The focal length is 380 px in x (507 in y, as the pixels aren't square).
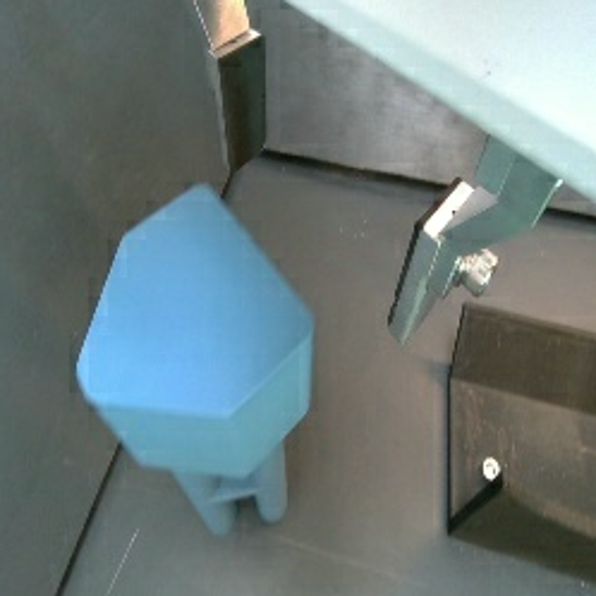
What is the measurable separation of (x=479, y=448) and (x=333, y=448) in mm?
93

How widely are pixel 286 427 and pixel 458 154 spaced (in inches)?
11.35

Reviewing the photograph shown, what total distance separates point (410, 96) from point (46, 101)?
286mm

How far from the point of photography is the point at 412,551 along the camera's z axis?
0.218 meters

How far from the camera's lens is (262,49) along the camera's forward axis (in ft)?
0.517

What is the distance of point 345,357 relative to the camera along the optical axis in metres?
0.275

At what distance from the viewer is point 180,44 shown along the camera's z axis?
0.338 meters

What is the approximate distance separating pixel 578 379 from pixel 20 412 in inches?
13.35

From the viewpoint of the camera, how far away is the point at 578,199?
12.88 inches

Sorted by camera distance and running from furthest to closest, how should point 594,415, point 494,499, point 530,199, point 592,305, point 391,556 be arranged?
point 592,305
point 594,415
point 391,556
point 494,499
point 530,199

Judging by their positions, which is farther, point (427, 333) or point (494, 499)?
point (427, 333)

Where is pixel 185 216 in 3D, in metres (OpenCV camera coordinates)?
(-0.039, -0.021, 0.128)

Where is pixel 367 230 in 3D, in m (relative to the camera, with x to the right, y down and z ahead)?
(0.061, -0.044, 0.331)

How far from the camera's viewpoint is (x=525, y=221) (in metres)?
0.095

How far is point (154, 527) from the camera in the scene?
22.2 cm

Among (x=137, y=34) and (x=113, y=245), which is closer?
(x=113, y=245)

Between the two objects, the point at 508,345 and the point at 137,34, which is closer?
the point at 508,345

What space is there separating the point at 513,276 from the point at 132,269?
0.979 ft

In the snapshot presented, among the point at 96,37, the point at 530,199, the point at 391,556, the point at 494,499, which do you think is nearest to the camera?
the point at 530,199

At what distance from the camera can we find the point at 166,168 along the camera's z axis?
0.302 m

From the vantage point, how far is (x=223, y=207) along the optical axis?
0.430 feet

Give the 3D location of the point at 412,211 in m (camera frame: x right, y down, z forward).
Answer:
(0.104, -0.059, 0.341)
